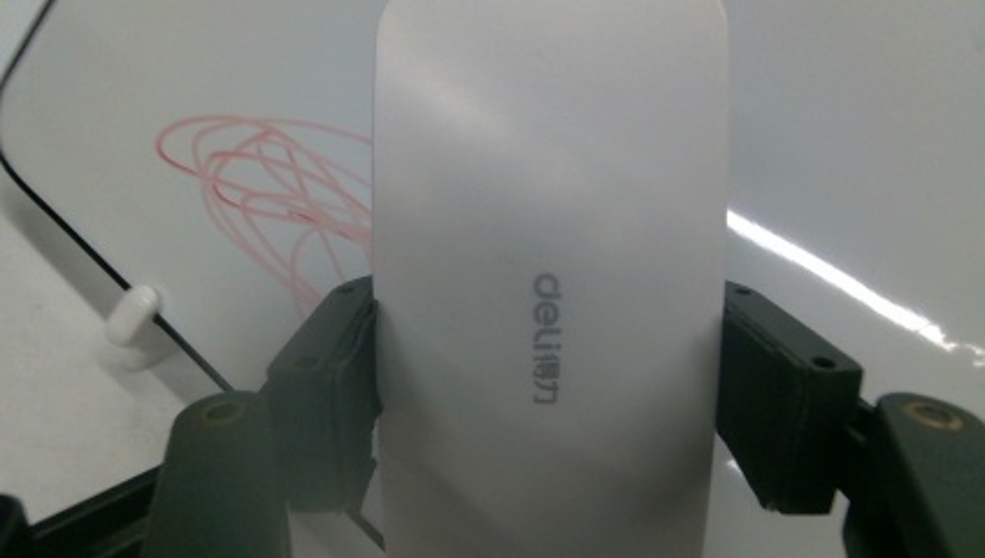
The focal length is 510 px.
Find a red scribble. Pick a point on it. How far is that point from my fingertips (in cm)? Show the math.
Where the fingertips would meet: pixel (531, 308), depth: about 11.2 cm
Red scribble: pixel (282, 191), depth: about 16.8 cm
Ahead = object depth - fingertip depth = 16.8 - 11.2 = 5.6 cm
Right of the fingertips: about -7.9 cm
Down from the fingertips: about -3.5 cm
Straight-line distance = sqrt(ahead^2 + right^2 + down^2) = sqrt(5.6^2 + (-7.9)^2 + (-3.5)^2) = 10.3 cm
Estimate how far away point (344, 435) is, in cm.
7.0
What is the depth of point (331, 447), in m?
0.069
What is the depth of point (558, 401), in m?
0.084
